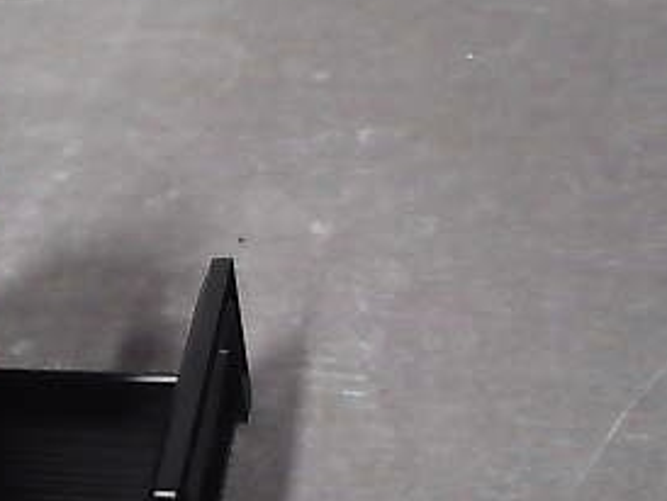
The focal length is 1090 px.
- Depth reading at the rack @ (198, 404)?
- 0.351 meters
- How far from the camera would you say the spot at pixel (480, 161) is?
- 0.585 meters
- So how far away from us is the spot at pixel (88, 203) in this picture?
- 0.576 meters
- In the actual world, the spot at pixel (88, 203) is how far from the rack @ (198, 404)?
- 0.253 meters
